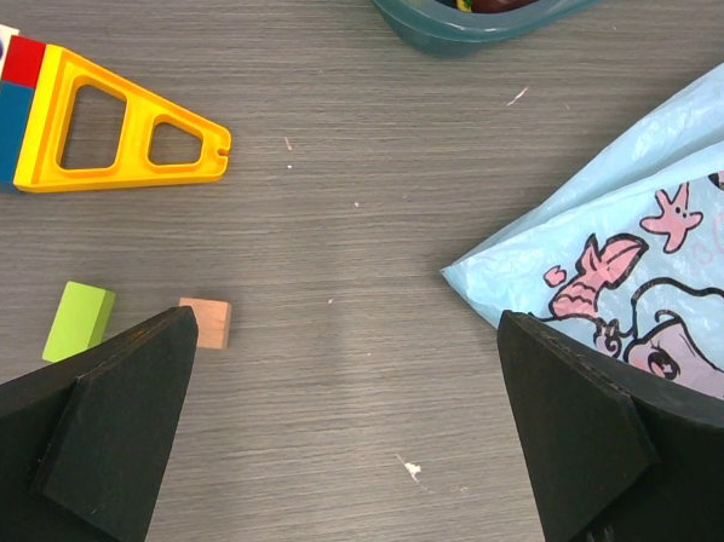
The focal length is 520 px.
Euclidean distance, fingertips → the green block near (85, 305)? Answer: Approx. 24.0 centimeters
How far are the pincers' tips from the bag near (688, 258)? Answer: Approx. 35.4 centimeters
